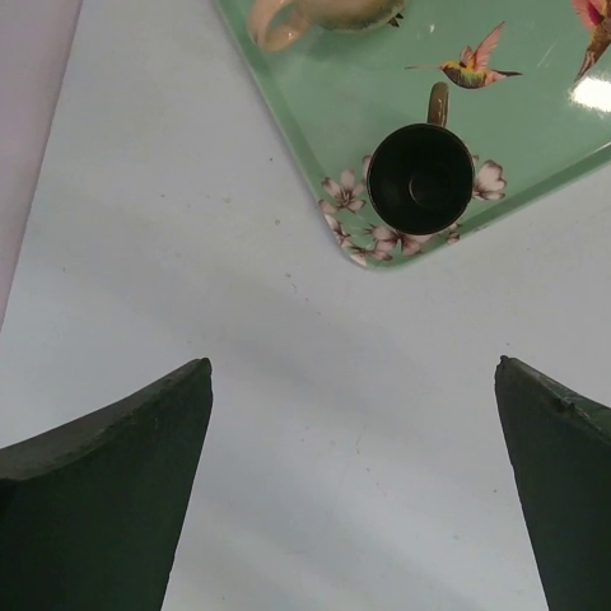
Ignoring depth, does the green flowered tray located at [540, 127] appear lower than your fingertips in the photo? no
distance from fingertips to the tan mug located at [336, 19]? 11.0 in
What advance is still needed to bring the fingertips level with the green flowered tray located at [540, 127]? 9.9 in
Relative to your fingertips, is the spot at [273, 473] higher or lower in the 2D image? lower
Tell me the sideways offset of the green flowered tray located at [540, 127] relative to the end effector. 5.3 in to the right
